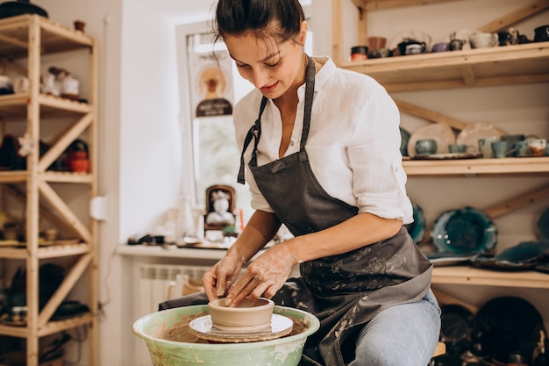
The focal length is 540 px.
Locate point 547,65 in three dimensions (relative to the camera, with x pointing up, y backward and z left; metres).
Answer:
(0.51, -2.34, -1.19)

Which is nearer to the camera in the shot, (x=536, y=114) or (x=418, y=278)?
(x=418, y=278)

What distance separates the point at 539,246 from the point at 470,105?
0.75m

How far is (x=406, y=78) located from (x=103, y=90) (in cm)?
183

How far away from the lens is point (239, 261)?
163 cm

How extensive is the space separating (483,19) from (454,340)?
5.15 ft

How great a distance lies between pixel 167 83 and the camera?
367cm

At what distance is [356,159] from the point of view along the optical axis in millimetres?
1446

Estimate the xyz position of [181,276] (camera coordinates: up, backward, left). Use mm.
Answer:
(-512, -2926, 509)

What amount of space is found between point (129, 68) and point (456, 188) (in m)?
2.04

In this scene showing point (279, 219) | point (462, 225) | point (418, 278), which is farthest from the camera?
point (462, 225)

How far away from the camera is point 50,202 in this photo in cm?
308

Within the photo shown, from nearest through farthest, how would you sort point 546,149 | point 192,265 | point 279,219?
point 279,219, point 546,149, point 192,265

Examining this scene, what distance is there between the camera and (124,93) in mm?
3252

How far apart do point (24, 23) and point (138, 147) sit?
0.94 meters

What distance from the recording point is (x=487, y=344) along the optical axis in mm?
2508

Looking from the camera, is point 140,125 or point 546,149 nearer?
point 546,149

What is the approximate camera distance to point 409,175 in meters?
2.48

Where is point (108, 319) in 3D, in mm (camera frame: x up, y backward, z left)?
(-827, -3266, 1012)

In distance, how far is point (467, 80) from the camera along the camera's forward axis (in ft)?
8.43

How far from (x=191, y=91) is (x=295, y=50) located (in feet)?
7.63

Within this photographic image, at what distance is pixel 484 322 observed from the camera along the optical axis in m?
2.56

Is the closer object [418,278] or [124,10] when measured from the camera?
[418,278]
